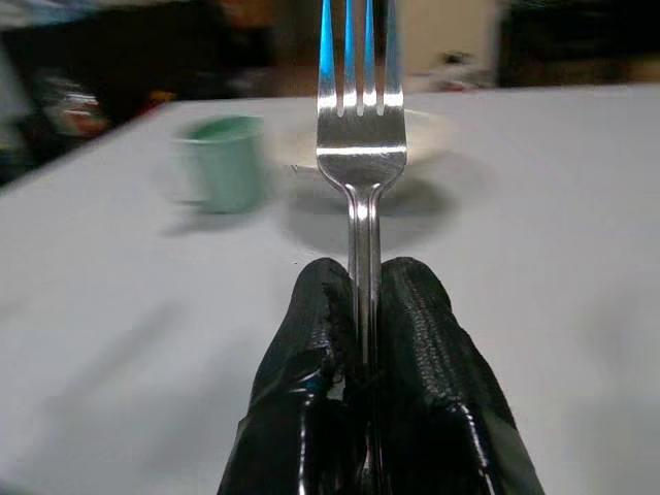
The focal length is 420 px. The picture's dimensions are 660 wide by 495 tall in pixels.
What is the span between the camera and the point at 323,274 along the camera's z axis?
86 millimetres

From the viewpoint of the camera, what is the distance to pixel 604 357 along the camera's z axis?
22.1 centimetres

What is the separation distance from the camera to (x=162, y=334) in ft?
0.905

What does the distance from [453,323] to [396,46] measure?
0.089m

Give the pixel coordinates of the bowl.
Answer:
(428, 130)

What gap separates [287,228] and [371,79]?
0.833ft

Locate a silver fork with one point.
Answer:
[361, 134]

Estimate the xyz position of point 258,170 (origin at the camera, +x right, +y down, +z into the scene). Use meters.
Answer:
(-0.072, -0.073, 0.410)

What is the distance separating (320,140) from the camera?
0.120 meters

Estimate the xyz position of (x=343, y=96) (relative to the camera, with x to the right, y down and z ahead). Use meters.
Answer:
(0.004, -0.044, 0.123)

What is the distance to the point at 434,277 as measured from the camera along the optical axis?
0.085 m

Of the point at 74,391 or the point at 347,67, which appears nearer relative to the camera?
the point at 347,67

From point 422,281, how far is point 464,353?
1.9 cm

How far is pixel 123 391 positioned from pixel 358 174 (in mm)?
208

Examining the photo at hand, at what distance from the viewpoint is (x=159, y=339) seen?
0.273 metres

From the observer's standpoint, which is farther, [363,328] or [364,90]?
[364,90]

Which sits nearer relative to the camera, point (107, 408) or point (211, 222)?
point (107, 408)

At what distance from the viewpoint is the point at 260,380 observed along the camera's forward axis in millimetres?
65

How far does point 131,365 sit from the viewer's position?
10.13 inches
